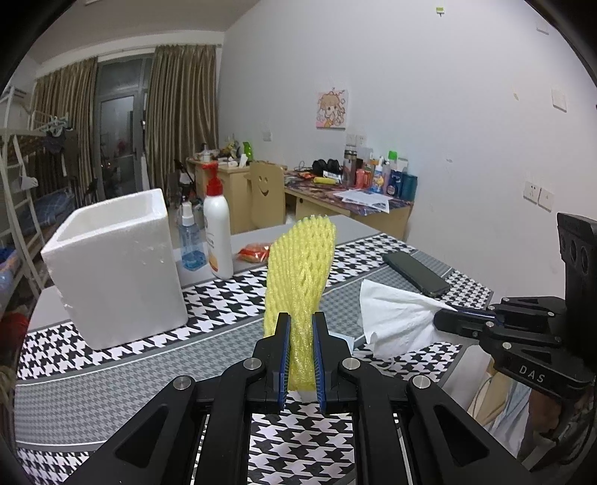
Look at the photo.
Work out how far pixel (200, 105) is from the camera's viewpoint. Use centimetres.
281.1 centimetres.

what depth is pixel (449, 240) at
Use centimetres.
105.7 centimetres.

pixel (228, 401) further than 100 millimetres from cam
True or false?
False.

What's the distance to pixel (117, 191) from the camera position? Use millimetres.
2711 millimetres.

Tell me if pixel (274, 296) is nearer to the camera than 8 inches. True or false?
True.

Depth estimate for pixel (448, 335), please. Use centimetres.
15.7 centimetres.

